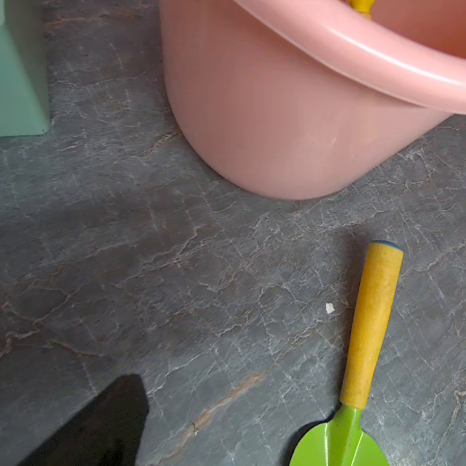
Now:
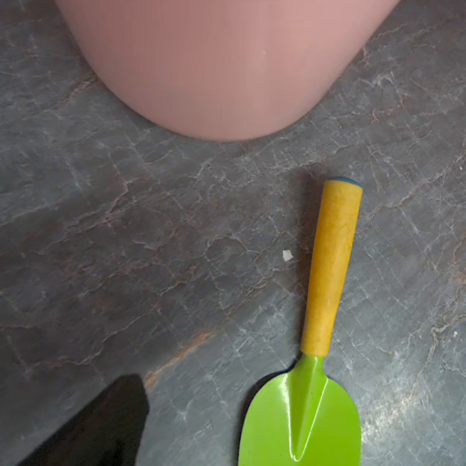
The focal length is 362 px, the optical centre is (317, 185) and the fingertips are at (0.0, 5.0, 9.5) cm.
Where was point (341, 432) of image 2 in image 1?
out of view
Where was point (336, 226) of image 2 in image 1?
[380, 285]
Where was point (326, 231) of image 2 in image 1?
[371, 289]
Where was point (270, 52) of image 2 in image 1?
[339, 140]
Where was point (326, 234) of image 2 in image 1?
[371, 291]
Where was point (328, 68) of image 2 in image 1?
[380, 156]
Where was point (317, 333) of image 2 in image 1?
[358, 385]
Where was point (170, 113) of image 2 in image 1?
[241, 172]
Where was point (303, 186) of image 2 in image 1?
[345, 245]
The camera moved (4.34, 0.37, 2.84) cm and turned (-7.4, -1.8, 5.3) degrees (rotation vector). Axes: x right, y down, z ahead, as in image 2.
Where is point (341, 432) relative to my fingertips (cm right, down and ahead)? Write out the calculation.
Match in image 1: out of view, so can't triangulate
Estimated depth ≈ 21.6 cm
Right of the camera ≈ 1.4 cm
Down from the camera ≈ 13.8 cm
From the fingertips = (right, down, depth) - fingertips = (1.4, 13.8, 21.6) - (0.0, 5.0, 9.5) = (1.4, 8.8, 12.1) cm
If I closed now, would that point be between the fingertips? no
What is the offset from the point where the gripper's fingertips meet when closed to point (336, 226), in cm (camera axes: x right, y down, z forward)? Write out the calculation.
Match in image 1: (380, 285)
Lens distortion: small
Corrected for the turn = (380, 285) rotated by (7.4, 1.8, -5.3) degrees = (397, 230)
Parallax in x = 397 - 336 = 61 px
Pixels from centre = 397 - 317 = 80 px
Depth = (focal length × move right - pixels from centre × move ahead) / parallax = (362 × 4.34 - 80 × 2.84) / 61 = (1571.08 - 227.2) / 61 = 1343.88 / 61 = 22.0 cm
Right of the camera ≈ 1.1 cm
Down from the camera ≈ 2.3 cm
From the fingertips = (right, down, depth) - fingertips = (1.1, 2.3, 22.0) - (0.0, 5.0, 9.5) = (1.1, -2.7, 12.5) cm
If I closed now, would that point be between the fingertips? no
